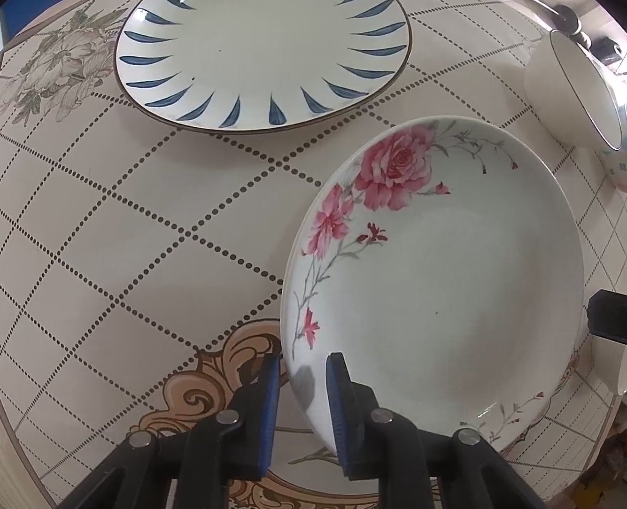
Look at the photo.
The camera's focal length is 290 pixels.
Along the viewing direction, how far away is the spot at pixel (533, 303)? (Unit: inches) 6.0
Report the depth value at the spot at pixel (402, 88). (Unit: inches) 6.3
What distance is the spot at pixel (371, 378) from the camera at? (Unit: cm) 14.6
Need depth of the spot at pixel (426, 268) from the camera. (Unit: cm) 15.3
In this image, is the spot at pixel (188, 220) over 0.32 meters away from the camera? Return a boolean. false
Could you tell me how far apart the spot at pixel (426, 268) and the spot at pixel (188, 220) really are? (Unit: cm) 13.6
